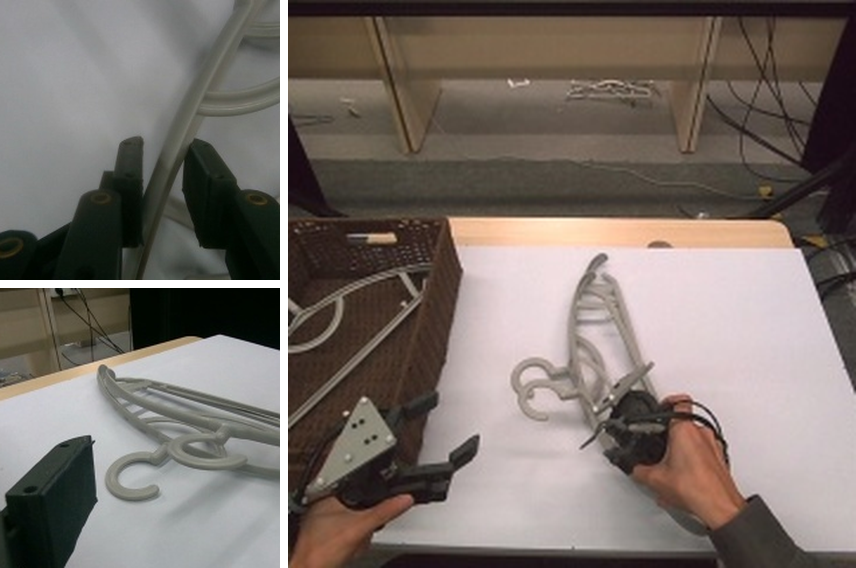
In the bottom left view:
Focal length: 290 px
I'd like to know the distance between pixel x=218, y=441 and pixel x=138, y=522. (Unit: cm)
10.7 cm
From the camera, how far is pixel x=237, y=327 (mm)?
1136 mm
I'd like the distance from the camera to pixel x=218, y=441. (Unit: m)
0.276 m
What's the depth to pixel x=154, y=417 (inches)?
14.7 in
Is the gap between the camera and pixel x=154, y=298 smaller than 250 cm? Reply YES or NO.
YES
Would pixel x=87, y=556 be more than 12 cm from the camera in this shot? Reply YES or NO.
YES
